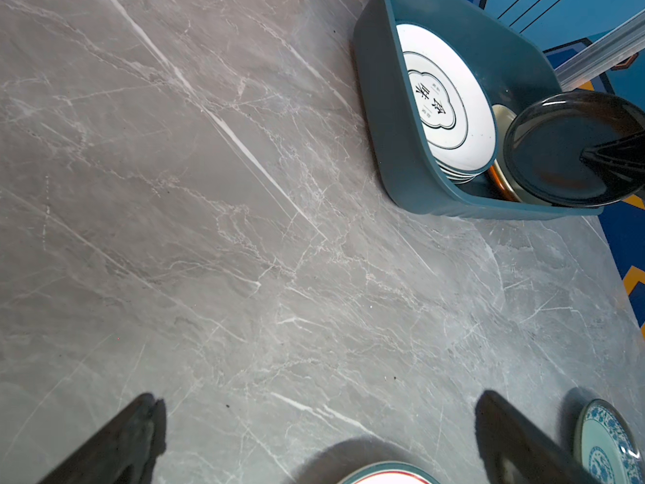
Please say if the cream plate located at [433, 61] is on the left or right of the tool.
right

Along the line the hand is pointing, how far ahead of the fingertips does the cream plate located at [433, 61] lie, in cm?
37.0 cm

